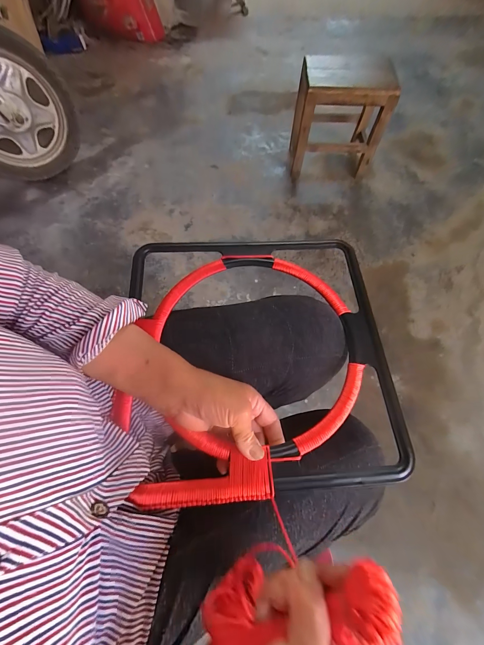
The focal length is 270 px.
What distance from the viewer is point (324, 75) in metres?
0.821

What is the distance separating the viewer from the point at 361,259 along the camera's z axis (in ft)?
2.872

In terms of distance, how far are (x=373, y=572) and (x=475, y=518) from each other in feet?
2.168

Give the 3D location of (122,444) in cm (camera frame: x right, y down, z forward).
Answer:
(-11.7, 12.0, 26.5)

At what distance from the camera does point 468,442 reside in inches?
26.11

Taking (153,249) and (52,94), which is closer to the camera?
(153,249)

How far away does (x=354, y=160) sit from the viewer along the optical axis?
0.992 meters

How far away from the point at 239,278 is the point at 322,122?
70.1cm

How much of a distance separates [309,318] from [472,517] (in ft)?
2.204

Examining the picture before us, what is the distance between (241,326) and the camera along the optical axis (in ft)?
1.088

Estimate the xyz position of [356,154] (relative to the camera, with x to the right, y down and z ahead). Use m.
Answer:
(0.412, -0.604, 0.977)

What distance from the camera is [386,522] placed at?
61.9 cm

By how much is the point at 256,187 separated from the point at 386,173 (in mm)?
502

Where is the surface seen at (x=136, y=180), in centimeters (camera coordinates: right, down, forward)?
(-40.1, -54.1, 103.6)

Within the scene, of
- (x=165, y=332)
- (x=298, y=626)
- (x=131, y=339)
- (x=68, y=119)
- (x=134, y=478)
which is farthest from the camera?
(x=68, y=119)

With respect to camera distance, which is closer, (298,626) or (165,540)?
(298,626)

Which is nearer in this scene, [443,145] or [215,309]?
[215,309]

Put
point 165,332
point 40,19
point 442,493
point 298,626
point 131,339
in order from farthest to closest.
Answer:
1. point 40,19
2. point 442,493
3. point 165,332
4. point 131,339
5. point 298,626

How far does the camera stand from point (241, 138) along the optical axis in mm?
1110

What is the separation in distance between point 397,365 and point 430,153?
953 mm

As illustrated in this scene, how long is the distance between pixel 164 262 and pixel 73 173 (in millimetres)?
642

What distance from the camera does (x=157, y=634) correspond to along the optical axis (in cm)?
24.2

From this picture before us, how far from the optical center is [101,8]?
152.1 centimetres
